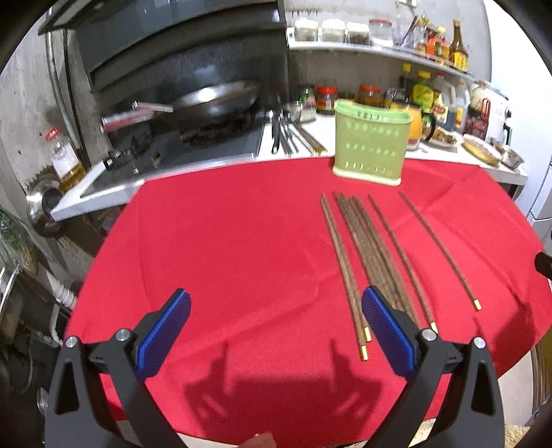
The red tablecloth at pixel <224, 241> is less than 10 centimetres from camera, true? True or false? False
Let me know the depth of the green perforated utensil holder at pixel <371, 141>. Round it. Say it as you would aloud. Thirty-two centimetres
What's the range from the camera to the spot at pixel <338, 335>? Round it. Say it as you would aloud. Twenty centimetres
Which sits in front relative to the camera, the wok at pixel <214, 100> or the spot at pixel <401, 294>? The spot at pixel <401, 294>
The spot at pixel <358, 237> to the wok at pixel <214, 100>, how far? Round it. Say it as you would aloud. Forty-six centimetres
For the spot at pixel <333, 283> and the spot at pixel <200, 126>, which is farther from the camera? The spot at pixel <200, 126>
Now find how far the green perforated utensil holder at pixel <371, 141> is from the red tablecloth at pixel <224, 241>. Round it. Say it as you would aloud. Thirty centimetres
